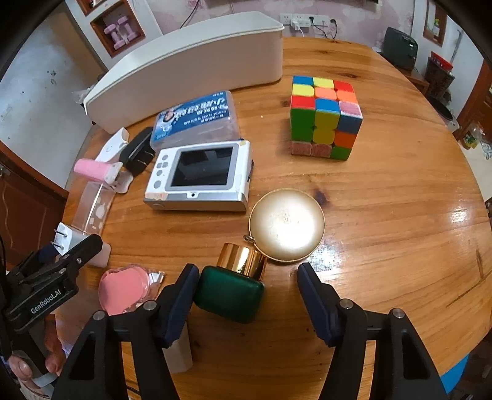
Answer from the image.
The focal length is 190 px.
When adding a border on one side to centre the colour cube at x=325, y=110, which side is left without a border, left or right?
left

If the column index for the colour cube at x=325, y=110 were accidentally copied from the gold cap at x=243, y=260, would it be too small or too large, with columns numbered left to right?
too small

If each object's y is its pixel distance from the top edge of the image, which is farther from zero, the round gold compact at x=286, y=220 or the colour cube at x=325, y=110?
the round gold compact

